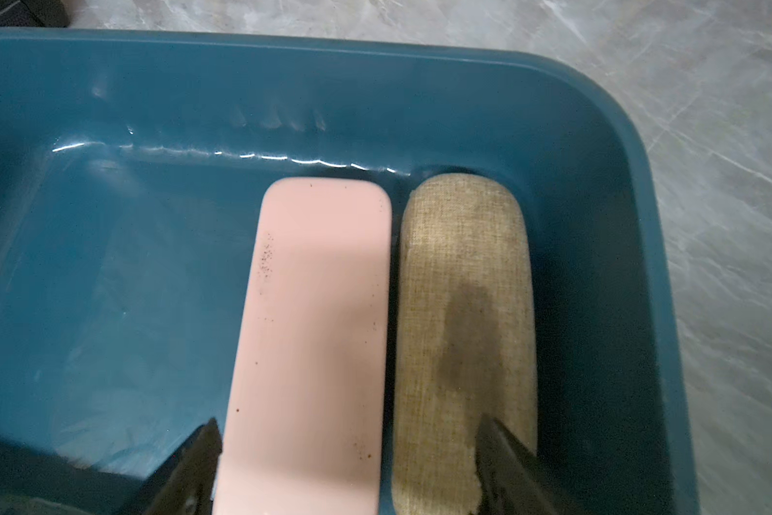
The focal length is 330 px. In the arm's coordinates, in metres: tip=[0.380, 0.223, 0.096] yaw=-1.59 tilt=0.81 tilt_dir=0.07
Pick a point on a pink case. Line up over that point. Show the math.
Pink case: at (297, 489)
Spot straight below the gripper: (351, 424)
Offset right in the picture ≈ -0.023 m
Offset up in the picture ≈ -0.023 m
Picture right, in the arm's axes = (cos(yaw), sin(yaw)) = (cos(-1.59), sin(-1.59)) = (-0.019, -1.000)
Picture up, in the arm's axes = (-sin(yaw), cos(yaw)) = (1.000, -0.019)
Move = offset right × picture right + offset up × picture up = -0.023 × (-0.019, -1.000) + (-0.023) × (1.000, -0.019) = (-0.023, 0.023) m
Goal = tip + move = (0.380, 0.223) + (-0.023, 0.023) = (0.357, 0.246) m
Length of the move = √((-0.023)² + 0.023²) = 0.033 m
Lined up to begin with (within 0.02 m)? 0.033 ≥ 0.02, so no
